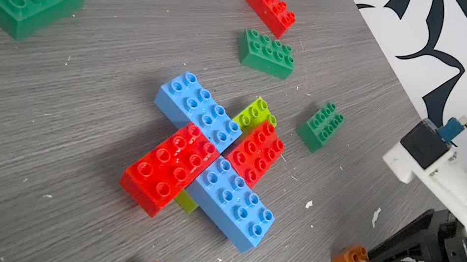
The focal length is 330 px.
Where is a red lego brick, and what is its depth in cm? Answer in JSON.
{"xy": [154, 179], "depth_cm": 21.3}
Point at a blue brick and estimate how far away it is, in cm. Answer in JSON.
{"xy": [233, 206], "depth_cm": 24.3}
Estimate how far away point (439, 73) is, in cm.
64.5
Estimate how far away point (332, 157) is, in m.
0.406
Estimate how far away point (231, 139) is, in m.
0.264
